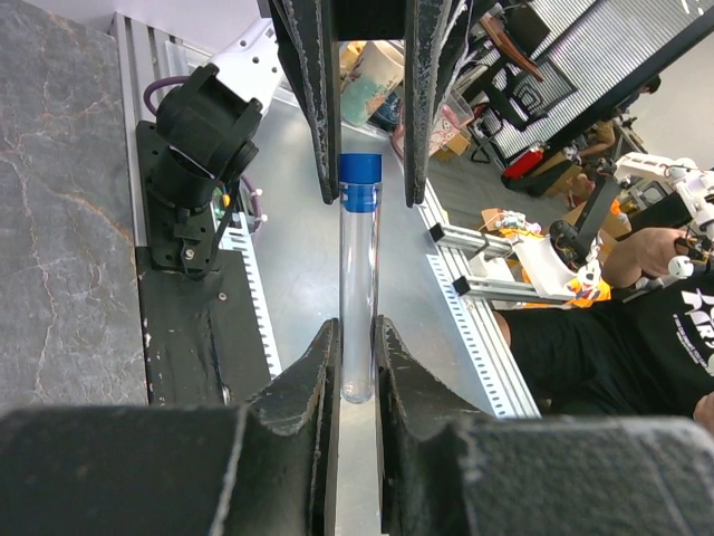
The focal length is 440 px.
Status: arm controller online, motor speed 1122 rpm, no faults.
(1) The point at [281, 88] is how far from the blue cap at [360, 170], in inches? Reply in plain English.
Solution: Roughly 27.5 inches in a straight line.
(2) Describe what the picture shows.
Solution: A black gripper holds a clear tube with a lid while another pair of gripper fingers is positioned around its top, with a workbench, robot arms and people in the background.
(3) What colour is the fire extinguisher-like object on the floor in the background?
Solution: Red
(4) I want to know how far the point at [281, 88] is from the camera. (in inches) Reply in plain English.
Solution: That's 29.5 inches.
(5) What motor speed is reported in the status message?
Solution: 1122 rpm
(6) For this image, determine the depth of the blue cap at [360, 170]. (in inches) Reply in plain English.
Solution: I'd estimate 4.9 inches.
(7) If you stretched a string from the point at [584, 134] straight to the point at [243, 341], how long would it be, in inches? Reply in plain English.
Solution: Somewhere around 183.6 inches.
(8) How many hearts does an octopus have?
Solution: An octopus has three hearts.
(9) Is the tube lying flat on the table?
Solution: No, it isn't.
